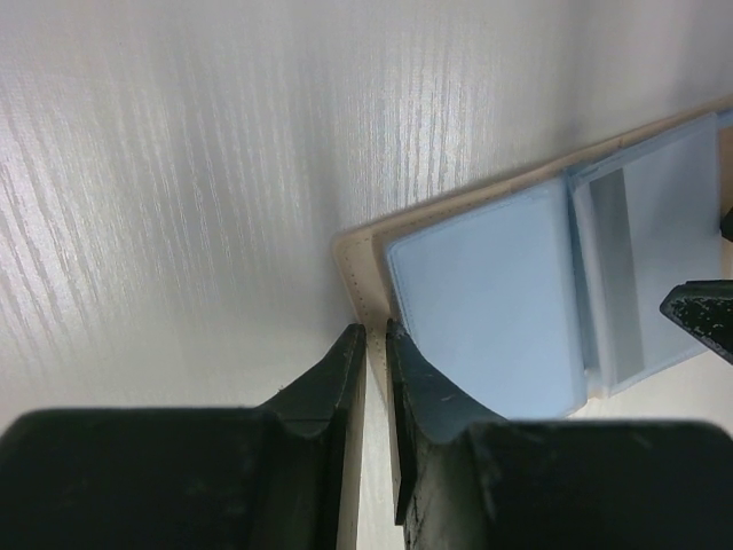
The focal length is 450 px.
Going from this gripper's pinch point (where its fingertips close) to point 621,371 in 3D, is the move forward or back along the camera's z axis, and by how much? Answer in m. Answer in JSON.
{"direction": "forward", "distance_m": 0.028}

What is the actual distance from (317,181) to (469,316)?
0.069 meters

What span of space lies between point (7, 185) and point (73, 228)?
0.017 m

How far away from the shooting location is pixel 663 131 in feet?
0.492

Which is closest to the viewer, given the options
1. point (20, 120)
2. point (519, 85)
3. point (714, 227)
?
point (20, 120)

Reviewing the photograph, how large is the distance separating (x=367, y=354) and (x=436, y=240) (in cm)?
4.5

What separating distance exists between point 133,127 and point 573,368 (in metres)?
0.169

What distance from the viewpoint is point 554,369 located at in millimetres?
172

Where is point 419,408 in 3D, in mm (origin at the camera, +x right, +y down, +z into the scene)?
(8, 23, 78)

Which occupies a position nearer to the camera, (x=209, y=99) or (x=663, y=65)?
(x=209, y=99)

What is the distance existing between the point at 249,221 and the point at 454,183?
63 millimetres

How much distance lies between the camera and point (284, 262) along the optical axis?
0.444 feet

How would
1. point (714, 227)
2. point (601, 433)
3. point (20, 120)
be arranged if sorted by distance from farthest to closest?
1. point (714, 227)
2. point (20, 120)
3. point (601, 433)

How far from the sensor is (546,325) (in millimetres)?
164

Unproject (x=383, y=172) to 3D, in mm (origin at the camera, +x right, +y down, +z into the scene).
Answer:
(3, -31, 132)

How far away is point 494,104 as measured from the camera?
0.133 meters

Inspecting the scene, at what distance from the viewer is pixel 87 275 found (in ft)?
0.403

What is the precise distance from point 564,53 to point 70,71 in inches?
5.24

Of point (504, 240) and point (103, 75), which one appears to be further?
point (504, 240)

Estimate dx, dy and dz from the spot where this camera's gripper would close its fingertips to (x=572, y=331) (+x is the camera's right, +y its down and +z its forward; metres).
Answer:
(0.074, 0.002, 0.019)

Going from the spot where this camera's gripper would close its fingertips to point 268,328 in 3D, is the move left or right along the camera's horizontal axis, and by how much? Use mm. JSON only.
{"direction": "left", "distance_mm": 34}

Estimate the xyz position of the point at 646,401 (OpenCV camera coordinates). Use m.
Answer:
(0.123, 0.056, 0.199)

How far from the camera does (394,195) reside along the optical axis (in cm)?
13.6

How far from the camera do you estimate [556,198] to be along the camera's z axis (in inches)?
5.85

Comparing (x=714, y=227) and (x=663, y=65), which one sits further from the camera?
(x=714, y=227)

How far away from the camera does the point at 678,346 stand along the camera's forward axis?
0.591 feet

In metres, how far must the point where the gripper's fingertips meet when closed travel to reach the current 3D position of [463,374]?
0.039
